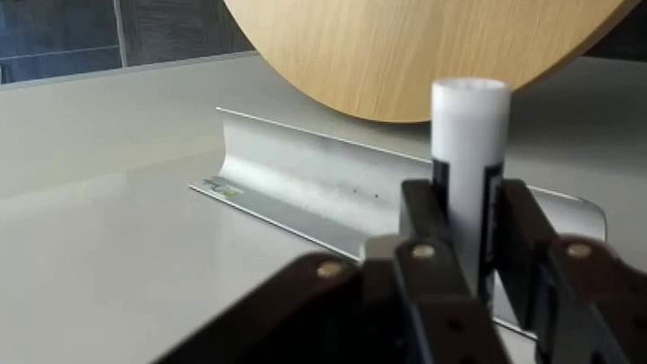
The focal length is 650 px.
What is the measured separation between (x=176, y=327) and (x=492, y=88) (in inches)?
7.85

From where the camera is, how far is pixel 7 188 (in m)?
0.514

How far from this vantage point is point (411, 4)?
602 mm

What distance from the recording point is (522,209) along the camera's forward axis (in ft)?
0.485

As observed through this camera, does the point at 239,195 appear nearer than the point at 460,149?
No

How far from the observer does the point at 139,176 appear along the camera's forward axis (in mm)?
525

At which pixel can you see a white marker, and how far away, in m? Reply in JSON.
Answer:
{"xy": [468, 119], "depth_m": 0.155}

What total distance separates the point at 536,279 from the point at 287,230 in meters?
0.269

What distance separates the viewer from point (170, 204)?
45.5 cm

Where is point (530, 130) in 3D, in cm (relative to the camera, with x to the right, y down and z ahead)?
(20.9, -5.2, 65.1)

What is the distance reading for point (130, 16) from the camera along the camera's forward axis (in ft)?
8.599

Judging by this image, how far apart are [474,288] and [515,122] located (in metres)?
0.557

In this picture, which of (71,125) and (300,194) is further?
(71,125)

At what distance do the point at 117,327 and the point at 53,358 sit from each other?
30 mm

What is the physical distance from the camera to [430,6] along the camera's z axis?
1.918 ft

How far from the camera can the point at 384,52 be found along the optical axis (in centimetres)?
64.1

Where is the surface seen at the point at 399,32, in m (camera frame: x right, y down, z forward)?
(0.073, -0.144, 0.621)

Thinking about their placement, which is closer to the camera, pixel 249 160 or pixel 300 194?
pixel 300 194
